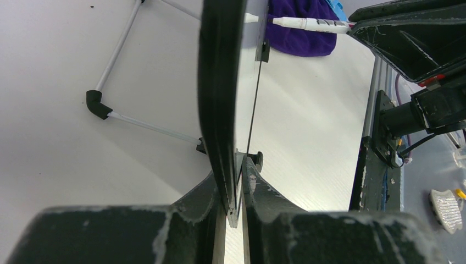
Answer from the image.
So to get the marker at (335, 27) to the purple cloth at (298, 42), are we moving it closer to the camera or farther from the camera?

farther

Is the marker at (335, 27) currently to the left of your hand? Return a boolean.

false

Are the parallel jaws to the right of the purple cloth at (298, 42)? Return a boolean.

false

